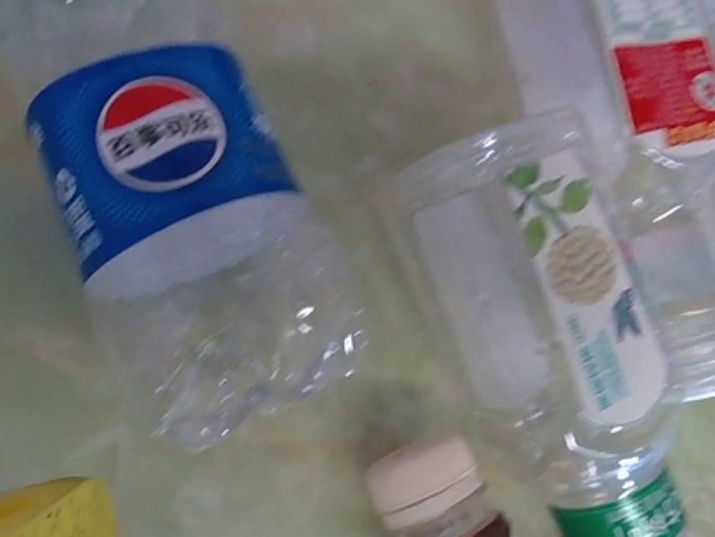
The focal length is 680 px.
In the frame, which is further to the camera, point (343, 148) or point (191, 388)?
point (343, 148)

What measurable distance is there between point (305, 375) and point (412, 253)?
2.64 inches

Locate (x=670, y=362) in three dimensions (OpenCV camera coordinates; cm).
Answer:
(9.2, 2.8, 19.2)

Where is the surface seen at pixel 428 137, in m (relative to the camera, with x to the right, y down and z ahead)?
(0.026, -0.047, 0.241)

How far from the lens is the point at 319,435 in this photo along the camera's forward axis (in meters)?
0.21

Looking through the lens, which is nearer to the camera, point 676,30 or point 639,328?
point 639,328

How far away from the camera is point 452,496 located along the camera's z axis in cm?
19.0

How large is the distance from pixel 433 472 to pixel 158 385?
0.270 ft

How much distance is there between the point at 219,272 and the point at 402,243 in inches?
2.98

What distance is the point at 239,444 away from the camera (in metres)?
0.20

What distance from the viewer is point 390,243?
0.756ft

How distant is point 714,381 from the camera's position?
0.688ft

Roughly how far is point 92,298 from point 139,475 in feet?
0.20

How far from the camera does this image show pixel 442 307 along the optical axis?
0.20m

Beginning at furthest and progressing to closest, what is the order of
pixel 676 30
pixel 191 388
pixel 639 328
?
pixel 676 30 > pixel 639 328 > pixel 191 388

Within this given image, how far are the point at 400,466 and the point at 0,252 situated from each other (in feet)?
0.41

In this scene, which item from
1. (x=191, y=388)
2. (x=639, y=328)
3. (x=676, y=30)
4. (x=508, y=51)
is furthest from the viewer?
(x=508, y=51)

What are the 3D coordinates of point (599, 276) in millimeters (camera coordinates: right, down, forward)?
(68, 2, 184)

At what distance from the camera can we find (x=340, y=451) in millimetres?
214

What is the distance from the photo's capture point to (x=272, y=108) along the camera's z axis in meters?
0.22

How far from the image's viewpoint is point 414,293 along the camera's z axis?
0.742 feet

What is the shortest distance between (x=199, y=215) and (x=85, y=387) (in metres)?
0.07
